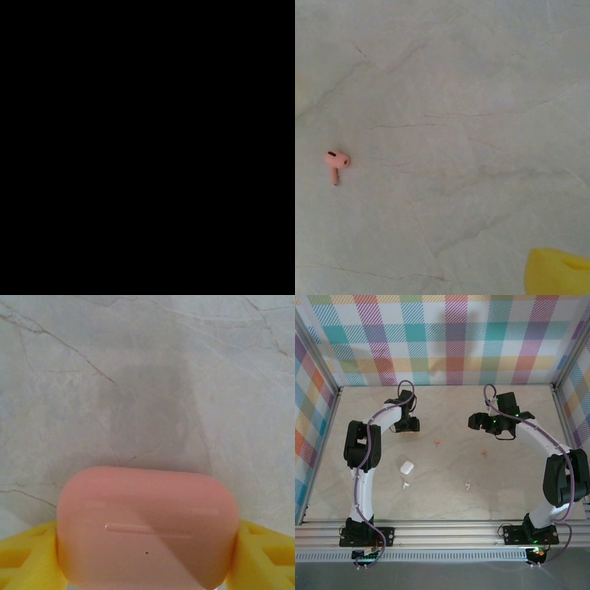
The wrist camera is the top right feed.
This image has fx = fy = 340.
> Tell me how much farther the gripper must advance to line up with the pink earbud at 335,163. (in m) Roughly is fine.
0.18 m
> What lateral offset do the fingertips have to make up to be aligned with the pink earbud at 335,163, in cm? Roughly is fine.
6 cm left
